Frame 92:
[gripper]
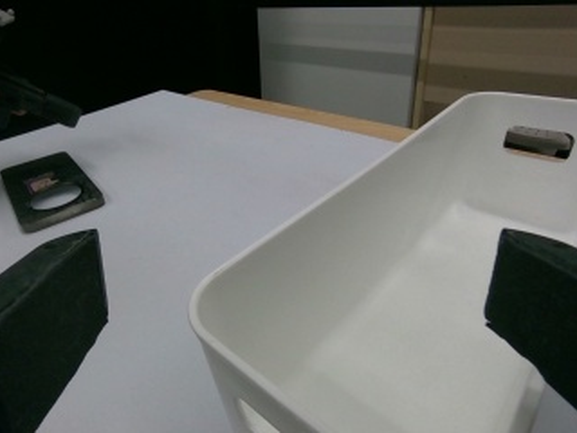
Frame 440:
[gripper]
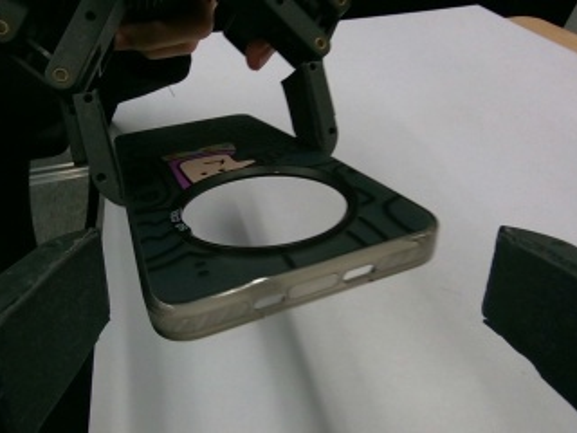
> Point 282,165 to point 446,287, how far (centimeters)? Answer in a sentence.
Between point 282,165 and point 446,287, the distance is 13.1 cm.
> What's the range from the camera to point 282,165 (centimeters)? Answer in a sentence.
In this image, the depth of point 282,165 is roughly 14.8 cm.
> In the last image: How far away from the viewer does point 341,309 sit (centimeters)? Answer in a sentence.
The z-distance from the camera to point 341,309 is 21.2 cm.
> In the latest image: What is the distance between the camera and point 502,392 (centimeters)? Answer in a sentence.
Point 502,392 has a depth from the camera of 18.3 cm.
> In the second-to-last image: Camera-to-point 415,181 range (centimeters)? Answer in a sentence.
The z-distance from the camera to point 415,181 is 25.9 cm.
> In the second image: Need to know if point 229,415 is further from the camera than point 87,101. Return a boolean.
True
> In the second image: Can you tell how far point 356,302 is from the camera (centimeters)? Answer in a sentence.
The range from the camera to point 356,302 is 21.6 cm.
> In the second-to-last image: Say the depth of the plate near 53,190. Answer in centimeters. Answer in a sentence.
The camera's distance to the plate near 53,190 comes out to 39.5 cm.
